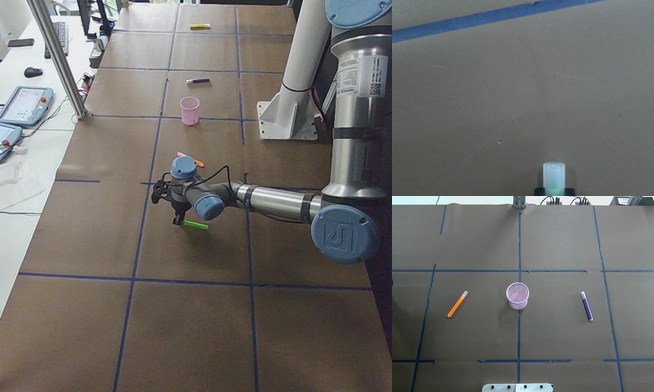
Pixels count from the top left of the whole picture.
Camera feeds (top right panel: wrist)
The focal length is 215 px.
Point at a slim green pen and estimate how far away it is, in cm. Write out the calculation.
Pixel: (553, 175)
Edge pixels: (543, 179), (564, 179)
Size in pixels = 564 - 543 = 21 px
Actual size ≈ 1.6 cm
Distance from the camera = focal length · actual size / size in pixels = 215 · 1.6 / 21 = 16.4 cm
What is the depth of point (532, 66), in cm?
16.9
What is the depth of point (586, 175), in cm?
16.2
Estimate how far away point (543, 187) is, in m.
0.15
